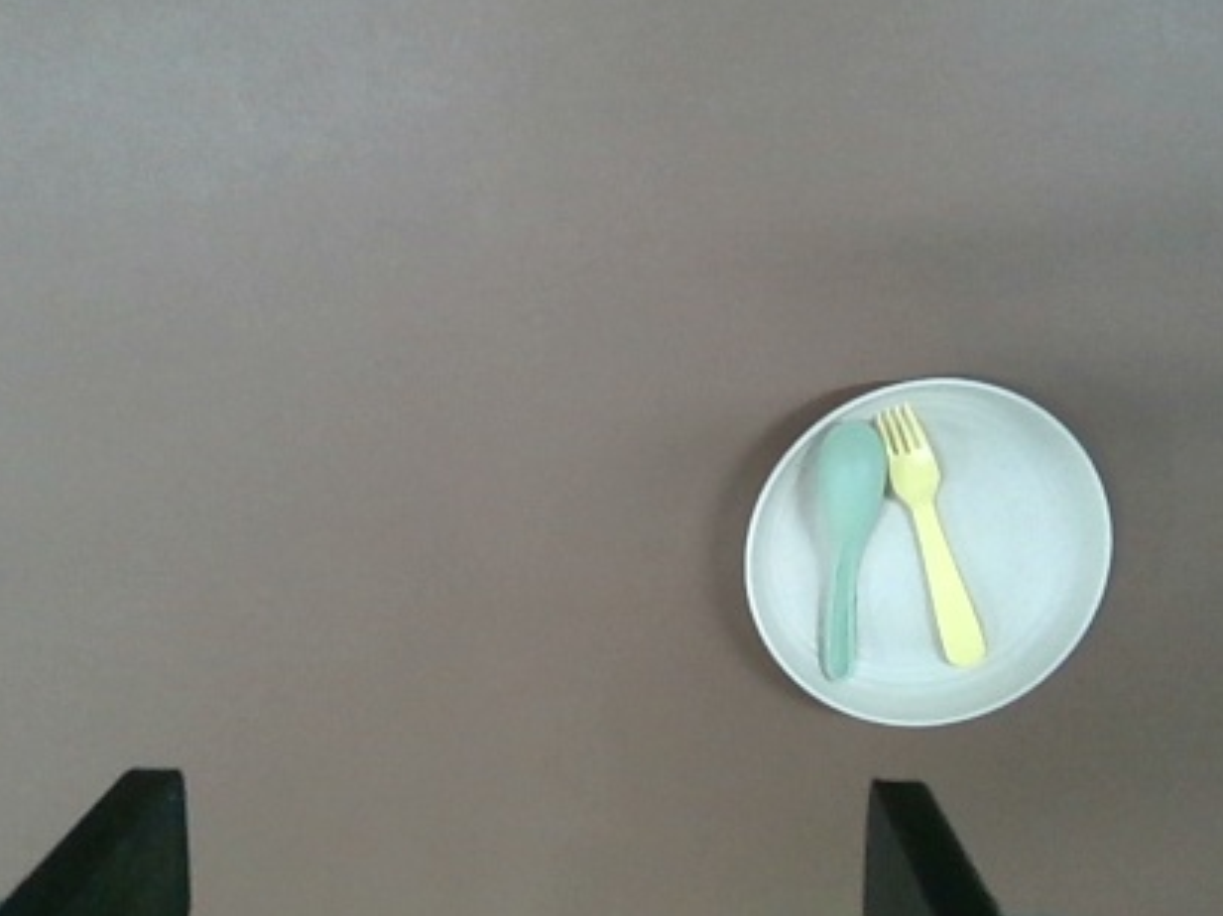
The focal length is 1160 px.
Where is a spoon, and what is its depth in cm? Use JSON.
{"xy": [852, 465], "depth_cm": 61.0}
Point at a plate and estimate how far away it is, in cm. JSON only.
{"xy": [1025, 504], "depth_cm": 63.7}
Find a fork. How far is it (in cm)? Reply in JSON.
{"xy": [912, 459], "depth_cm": 61.7}
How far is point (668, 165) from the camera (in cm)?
59.7
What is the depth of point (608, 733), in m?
0.666
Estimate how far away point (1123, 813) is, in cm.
68.1
